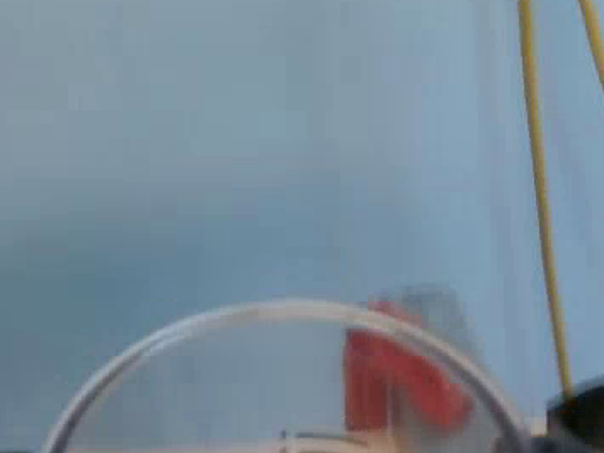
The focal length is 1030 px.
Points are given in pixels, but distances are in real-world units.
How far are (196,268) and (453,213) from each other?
0.892 ft

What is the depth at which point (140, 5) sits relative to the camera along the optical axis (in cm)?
99.4

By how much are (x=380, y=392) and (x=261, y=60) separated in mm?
903

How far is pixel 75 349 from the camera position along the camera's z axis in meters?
1.09

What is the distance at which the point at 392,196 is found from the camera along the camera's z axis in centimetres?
107.1

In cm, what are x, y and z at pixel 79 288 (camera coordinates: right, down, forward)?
(-23.2, 6.4, 106.4)

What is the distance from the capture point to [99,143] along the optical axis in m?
1.03

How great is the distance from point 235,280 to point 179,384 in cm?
94.4

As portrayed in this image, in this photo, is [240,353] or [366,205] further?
[366,205]

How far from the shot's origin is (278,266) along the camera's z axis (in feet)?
3.53

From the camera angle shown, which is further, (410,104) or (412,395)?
(410,104)

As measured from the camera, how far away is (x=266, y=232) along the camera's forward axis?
1.07 meters

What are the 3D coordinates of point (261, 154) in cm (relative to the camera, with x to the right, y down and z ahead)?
(-4.1, -7.3, 104.6)

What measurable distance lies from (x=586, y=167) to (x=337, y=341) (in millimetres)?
967

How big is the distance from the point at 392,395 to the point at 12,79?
93.8cm

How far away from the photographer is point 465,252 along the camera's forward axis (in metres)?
1.09

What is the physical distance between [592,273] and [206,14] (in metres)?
0.48

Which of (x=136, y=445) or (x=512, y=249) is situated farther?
(x=512, y=249)

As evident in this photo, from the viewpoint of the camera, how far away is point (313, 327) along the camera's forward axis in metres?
0.13

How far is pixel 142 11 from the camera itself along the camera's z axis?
0.99m

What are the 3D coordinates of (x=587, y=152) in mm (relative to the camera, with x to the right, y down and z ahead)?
(282, -72, 1051)
